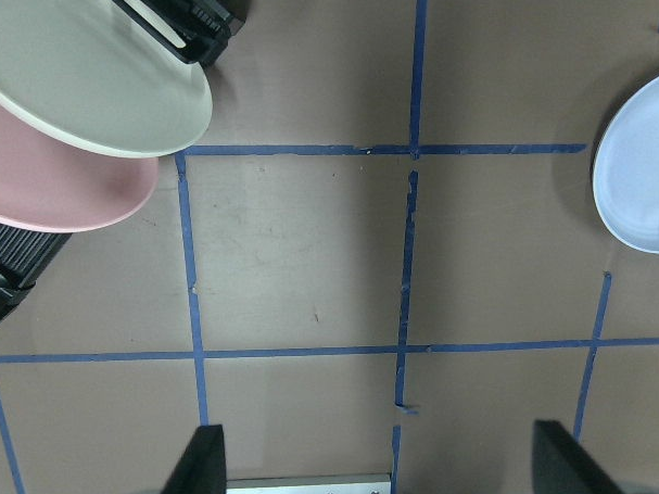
what is distance of the point at x=443, y=34 to the camera

approximately 0.490 meters

what is distance of the point at x=574, y=292 to the camera

approximately 0.595 meters

what is distance of the point at x=504, y=282 to the camera

approximately 0.585 meters

what is distance of the point at x=141, y=269 to the camera

approximately 0.555 meters

